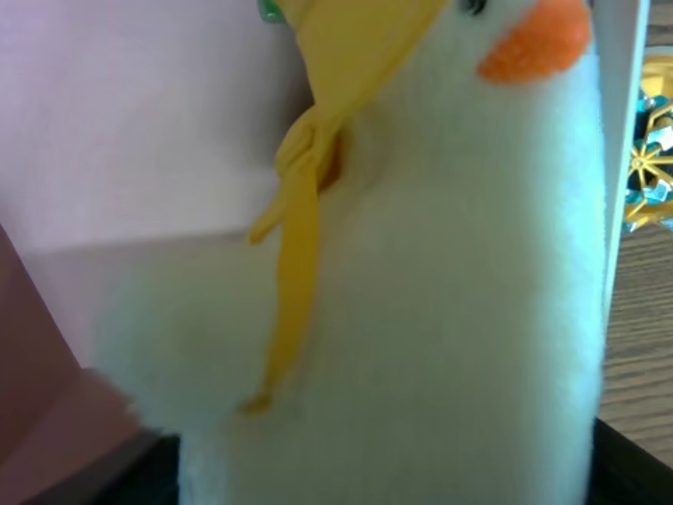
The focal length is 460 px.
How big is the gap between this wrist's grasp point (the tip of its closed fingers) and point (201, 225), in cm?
11.3

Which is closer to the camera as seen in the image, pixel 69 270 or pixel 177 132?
pixel 177 132

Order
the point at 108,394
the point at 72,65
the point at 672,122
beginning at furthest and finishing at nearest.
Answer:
the point at 108,394 > the point at 72,65 > the point at 672,122

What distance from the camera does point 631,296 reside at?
0.181m

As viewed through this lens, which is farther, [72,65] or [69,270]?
[69,270]

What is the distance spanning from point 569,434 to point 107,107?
0.168 metres

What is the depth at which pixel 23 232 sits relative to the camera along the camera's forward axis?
18.6 cm

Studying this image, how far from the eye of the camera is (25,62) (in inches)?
6.17

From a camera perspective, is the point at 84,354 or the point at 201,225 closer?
the point at 201,225

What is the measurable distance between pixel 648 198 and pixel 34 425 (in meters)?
0.237

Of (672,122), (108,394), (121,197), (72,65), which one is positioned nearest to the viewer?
(672,122)

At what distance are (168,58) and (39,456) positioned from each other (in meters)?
0.153

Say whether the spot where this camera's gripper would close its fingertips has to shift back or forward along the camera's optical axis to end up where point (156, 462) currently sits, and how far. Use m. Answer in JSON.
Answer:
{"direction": "back", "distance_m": 0.025}

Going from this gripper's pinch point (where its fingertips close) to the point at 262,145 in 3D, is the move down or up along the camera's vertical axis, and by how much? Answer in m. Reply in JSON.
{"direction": "up", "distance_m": 0.072}

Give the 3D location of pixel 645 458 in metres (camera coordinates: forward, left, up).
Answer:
(0.062, -0.045, -0.030)

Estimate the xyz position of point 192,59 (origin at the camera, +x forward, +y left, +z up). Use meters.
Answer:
(0.152, 0.047, 0.063)

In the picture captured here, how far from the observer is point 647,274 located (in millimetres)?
176

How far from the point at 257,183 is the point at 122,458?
0.382 feet

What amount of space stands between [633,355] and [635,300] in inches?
1.20

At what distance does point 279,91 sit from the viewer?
155 mm

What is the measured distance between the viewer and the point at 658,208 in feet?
0.425

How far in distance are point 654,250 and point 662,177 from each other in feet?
0.199

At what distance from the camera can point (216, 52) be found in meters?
0.150

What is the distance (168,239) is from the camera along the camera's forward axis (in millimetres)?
183

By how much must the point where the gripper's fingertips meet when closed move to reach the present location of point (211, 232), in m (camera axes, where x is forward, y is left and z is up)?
(0.086, 0.055, 0.042)

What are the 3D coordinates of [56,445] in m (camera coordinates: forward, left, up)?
(0.183, 0.107, -0.074)

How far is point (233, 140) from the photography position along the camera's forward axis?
164 millimetres
